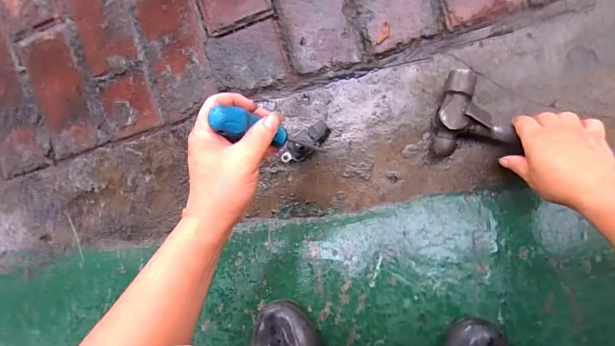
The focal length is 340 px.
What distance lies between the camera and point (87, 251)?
2.010 feet

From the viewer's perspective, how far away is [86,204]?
61.3cm

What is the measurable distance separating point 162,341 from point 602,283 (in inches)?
21.16

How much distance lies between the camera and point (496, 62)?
490 millimetres

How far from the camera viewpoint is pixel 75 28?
597 millimetres

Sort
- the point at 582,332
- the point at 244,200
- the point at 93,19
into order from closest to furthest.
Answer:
the point at 244,200 < the point at 582,332 < the point at 93,19

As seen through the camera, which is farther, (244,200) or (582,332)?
(582,332)

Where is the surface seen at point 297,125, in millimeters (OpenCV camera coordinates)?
(-16, -75, 545)

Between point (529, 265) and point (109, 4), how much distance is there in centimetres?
77.7

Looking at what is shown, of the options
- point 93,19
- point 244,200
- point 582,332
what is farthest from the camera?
point 93,19

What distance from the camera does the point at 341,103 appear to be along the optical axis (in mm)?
530

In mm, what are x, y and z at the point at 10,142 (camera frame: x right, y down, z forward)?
(-548, -55, 629)

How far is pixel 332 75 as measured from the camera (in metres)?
0.530

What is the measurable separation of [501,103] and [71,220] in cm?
74.3

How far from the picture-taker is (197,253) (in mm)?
293

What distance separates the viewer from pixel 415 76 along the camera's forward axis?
20.10 inches

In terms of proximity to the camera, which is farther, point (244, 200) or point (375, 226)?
point (375, 226)

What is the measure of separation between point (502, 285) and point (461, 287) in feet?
0.179

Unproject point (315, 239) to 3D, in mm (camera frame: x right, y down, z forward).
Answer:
(13, 105, 535)

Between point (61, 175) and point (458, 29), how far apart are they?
70.8 centimetres

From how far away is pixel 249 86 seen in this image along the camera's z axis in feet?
1.809

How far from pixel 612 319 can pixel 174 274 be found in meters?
0.545

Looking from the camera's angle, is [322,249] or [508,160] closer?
[508,160]
